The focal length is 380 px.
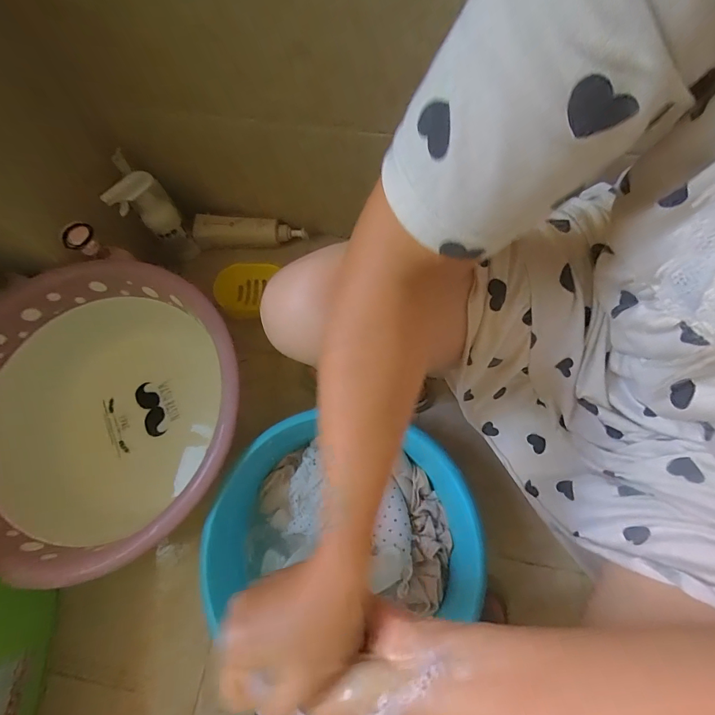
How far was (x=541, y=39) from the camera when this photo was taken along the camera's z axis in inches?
5.30

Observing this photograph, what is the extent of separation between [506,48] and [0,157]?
29.51 inches

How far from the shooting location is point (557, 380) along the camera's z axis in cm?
40.0

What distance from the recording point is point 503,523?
706mm

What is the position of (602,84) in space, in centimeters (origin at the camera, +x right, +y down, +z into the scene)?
(8.8, -9.8, 13.6)

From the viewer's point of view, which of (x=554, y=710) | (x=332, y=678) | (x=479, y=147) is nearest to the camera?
(x=479, y=147)

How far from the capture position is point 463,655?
8.91 inches

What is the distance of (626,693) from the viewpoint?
0.625ft

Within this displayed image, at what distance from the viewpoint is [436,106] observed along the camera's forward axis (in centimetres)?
17.4

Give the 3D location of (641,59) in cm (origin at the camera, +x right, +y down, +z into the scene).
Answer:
(9.4, -9.9, 12.5)

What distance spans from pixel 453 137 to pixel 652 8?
72 millimetres

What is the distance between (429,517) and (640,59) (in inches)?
24.07

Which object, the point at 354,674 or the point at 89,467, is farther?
the point at 89,467

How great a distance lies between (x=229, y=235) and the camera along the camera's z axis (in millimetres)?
873

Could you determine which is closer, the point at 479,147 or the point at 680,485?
the point at 479,147

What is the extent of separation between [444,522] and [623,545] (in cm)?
33.5

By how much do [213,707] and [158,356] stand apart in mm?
626

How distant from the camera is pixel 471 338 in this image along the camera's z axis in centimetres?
33.6

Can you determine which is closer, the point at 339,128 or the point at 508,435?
the point at 508,435

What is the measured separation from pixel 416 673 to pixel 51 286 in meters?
0.807

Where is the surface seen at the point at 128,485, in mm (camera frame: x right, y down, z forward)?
(-460, 256, 757)

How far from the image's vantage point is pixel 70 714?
0.621 meters

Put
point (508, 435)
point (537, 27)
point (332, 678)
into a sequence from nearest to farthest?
point (537, 27) → point (332, 678) → point (508, 435)
